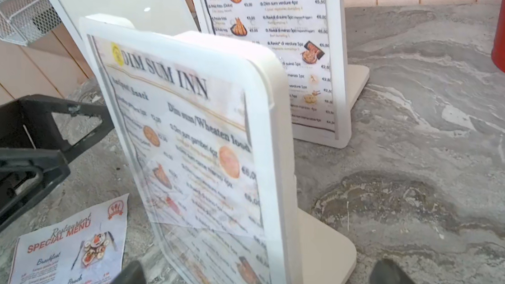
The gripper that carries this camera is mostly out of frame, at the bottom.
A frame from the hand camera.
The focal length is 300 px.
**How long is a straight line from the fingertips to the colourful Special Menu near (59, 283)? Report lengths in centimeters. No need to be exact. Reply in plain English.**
From the fingertips, the distance to the colourful Special Menu near (59, 283) comes to 33 cm.

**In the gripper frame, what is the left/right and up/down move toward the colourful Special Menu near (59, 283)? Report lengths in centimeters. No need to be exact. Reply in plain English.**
In the gripper's frame, pointing the fingers straight at the colourful Special Menu near (59, 283) calls for a shift of 22 cm left and 21 cm down.

